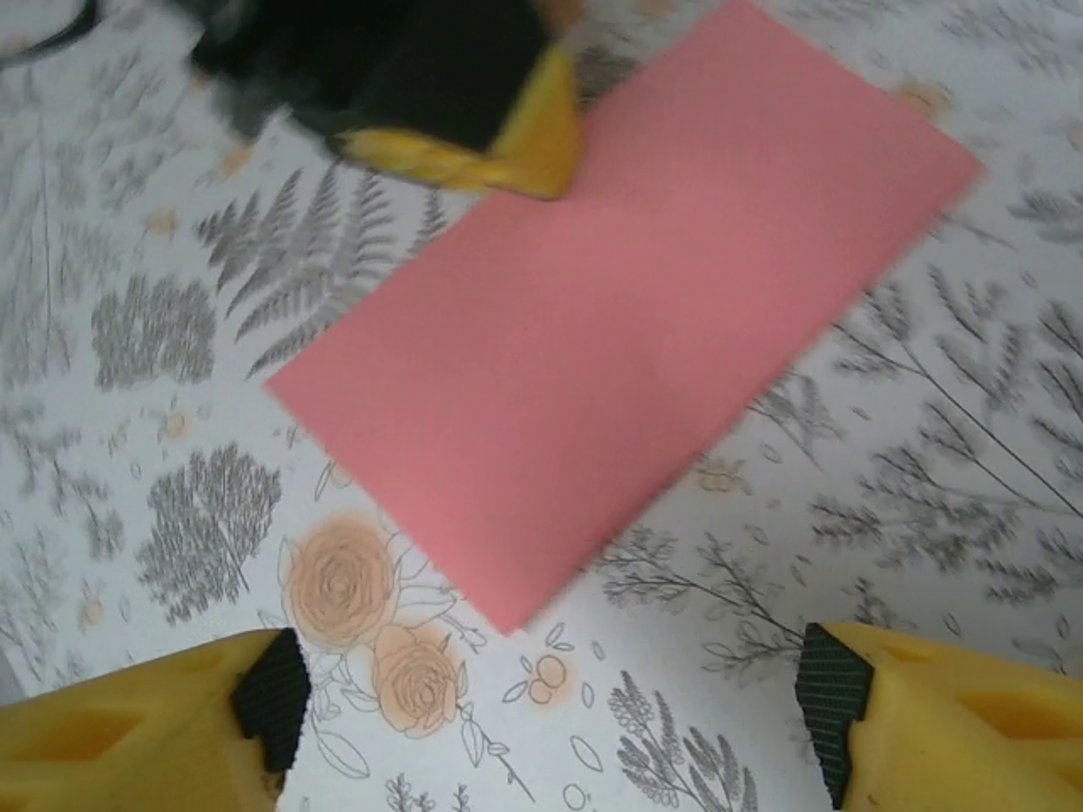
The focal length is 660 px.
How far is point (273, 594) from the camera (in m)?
0.22
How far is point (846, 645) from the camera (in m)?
0.08
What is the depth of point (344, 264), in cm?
25.3
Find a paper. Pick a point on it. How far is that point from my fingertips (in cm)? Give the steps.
Where the fingertips would meet: at (554, 657), depth ≈ 9.3 cm
Paper: at (626, 322), depth ≈ 21.0 cm
Ahead = object depth − fingertip depth = 21.0 − 9.3 = 11.7 cm
Right of the fingertips ≈ 2.4 cm
Down from the fingertips ≈ -6.2 cm
Distance = √(ahead² + right² + down²) = √(11.7² + 2.4² + (-6.2)²) = 13.5 cm
